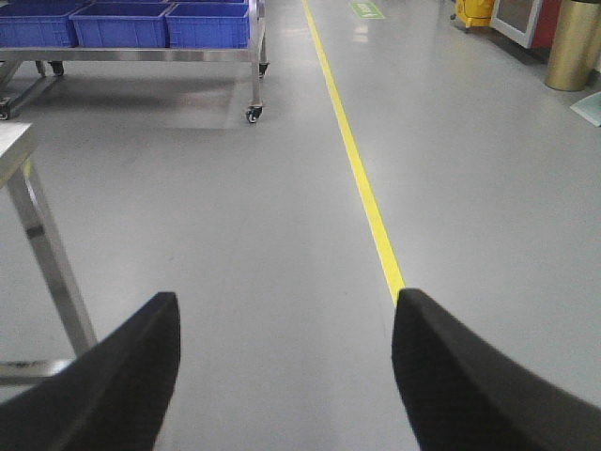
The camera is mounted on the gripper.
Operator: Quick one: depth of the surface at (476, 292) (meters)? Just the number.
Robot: 1.52
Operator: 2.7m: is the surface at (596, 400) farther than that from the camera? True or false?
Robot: False
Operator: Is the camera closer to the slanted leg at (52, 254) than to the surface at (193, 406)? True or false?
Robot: True
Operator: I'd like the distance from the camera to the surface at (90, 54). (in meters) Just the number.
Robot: 2.38
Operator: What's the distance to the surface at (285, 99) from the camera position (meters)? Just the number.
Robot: 2.87
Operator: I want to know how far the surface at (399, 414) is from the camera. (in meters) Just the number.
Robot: 1.16
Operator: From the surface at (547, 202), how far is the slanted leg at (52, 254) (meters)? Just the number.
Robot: 1.88
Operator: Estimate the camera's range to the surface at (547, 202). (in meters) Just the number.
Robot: 1.96
